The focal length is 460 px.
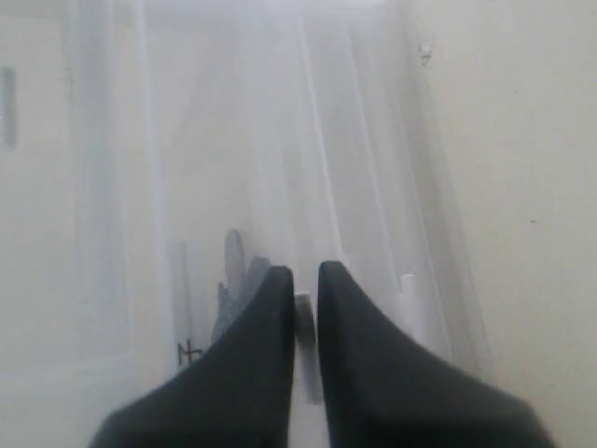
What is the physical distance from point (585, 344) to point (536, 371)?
25mm

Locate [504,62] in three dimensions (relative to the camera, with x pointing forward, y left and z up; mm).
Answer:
(188, -84, 57)

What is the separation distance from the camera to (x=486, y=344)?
20.1 centimetres

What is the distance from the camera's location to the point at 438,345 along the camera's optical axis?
0.22 meters

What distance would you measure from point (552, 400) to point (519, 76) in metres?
0.12

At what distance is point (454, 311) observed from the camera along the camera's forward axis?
0.709ft

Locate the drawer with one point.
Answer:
(303, 316)

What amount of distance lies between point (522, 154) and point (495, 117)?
0.81 inches

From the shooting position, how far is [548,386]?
0.17 metres

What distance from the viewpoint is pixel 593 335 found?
0.16 meters

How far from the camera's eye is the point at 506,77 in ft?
0.61

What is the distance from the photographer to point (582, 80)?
6.28 inches

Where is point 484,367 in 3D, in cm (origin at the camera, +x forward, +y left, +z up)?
(20.2, -8.2, -7.2)

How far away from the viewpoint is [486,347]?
0.660 ft
